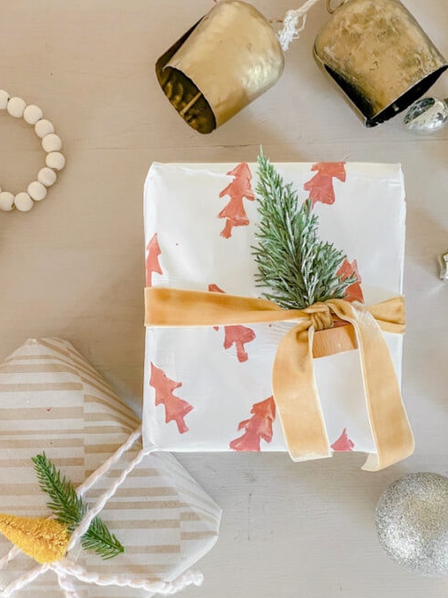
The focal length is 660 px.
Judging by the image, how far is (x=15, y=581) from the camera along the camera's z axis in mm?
659

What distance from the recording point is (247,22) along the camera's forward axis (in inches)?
28.6

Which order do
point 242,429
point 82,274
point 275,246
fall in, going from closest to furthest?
point 275,246 < point 242,429 < point 82,274

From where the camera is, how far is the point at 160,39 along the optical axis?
83cm

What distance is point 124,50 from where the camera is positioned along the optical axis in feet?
2.71

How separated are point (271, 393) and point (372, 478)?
0.73 ft

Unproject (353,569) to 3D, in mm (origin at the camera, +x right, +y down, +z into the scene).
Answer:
(156, 327, 787)

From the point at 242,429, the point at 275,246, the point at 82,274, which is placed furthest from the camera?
the point at 82,274

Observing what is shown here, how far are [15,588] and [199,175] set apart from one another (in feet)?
1.50

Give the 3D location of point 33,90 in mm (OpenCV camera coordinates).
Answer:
(-234, -255, 822)

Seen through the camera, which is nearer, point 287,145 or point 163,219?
point 163,219

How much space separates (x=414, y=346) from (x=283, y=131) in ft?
1.00

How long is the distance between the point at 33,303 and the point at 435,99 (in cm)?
53

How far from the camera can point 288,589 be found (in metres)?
0.78

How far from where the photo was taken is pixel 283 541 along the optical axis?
787 mm

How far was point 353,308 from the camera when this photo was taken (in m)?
0.59

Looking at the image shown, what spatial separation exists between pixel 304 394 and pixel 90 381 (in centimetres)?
26

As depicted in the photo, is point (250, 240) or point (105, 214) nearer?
point (250, 240)

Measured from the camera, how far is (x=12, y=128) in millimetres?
821

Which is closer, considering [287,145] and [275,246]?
[275,246]

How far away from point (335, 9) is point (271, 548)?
659 mm

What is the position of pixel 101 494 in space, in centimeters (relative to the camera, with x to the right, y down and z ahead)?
(-13, 21, 69)

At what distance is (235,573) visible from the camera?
0.78 meters
